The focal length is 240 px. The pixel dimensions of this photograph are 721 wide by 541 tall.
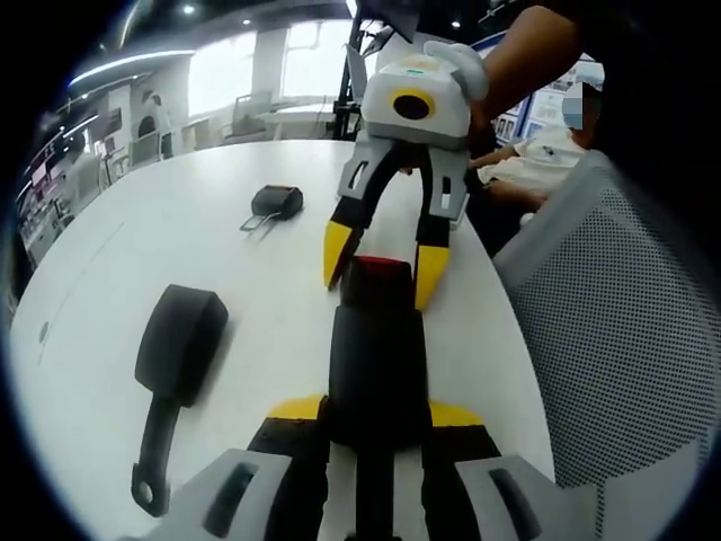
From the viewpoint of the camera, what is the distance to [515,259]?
233 mm

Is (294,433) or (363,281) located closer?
(294,433)

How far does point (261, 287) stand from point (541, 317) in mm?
256

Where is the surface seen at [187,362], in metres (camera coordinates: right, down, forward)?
(-0.107, 0.040, 0.104)

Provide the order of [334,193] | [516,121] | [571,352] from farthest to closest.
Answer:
[516,121] > [334,193] > [571,352]

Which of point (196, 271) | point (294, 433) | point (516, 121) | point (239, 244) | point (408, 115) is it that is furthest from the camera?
point (516, 121)

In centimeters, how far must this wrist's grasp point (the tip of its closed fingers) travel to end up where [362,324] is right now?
4.5

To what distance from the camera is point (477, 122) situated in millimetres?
164

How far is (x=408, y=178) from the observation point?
391 millimetres

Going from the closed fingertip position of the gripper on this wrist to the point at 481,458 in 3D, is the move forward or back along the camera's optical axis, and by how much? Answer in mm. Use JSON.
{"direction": "back", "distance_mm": 57}

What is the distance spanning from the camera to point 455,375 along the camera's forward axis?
145mm

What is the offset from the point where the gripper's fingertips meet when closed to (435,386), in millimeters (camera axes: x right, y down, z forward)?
(36, -1, 24)

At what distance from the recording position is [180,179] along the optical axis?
35.5 centimetres

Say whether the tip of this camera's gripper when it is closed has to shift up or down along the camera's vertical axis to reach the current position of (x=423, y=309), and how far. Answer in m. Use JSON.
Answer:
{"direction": "up", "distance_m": 0.046}

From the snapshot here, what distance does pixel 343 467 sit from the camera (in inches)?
3.93

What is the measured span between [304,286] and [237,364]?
80 millimetres

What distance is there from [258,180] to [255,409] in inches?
13.94

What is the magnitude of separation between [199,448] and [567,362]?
280 millimetres

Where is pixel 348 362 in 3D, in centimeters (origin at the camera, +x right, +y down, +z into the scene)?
(-1.2, 3.4, 11.5)

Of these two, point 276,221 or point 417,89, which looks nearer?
point 417,89

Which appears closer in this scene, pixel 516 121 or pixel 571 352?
pixel 571 352

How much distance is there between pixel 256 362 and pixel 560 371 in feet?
0.80

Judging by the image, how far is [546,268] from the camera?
0.20 metres

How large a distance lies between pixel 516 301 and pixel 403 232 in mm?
145

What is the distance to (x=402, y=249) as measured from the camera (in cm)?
23.3

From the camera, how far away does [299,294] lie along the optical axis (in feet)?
0.58

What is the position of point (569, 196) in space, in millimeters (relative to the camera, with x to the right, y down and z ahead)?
(202, -100, 170)
